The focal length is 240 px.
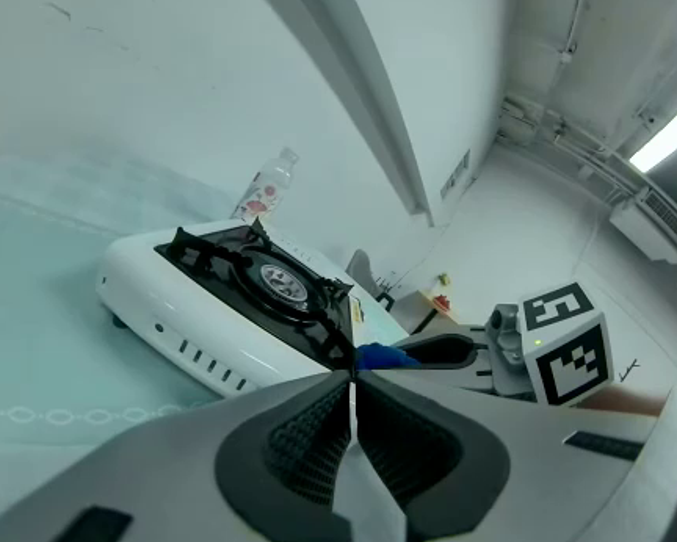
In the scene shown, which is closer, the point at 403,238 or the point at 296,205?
the point at 296,205

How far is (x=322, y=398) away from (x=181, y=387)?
0.540 ft

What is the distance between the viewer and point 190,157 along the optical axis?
611mm

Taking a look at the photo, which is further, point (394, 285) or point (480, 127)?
point (394, 285)

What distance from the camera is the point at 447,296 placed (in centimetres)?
276.6

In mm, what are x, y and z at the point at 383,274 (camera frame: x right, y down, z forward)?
(523, 48, 2747)

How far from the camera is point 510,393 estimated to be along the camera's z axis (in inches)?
5.43

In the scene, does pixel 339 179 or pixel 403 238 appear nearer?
pixel 339 179

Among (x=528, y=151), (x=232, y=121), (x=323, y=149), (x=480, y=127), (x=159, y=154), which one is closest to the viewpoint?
(x=159, y=154)

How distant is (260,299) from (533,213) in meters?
3.39

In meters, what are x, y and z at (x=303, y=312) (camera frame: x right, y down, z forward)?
(-0.036, 0.043, 0.240)

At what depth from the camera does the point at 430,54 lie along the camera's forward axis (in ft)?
2.56

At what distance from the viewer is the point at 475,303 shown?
2.61m

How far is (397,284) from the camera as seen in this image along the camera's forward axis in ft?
9.89

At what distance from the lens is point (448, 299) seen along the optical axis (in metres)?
2.75

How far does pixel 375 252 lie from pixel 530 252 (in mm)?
1954

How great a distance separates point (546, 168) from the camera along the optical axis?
2.34 metres

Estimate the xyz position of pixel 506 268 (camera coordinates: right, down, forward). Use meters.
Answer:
(2.021, -0.009, 2.487)

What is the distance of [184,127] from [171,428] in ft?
2.51

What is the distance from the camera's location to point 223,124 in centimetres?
61.5

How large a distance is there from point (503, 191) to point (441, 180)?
1.39 metres

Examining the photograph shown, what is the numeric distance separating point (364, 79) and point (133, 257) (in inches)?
42.88

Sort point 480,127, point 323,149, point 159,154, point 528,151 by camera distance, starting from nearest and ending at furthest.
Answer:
point 159,154 < point 323,149 < point 480,127 < point 528,151
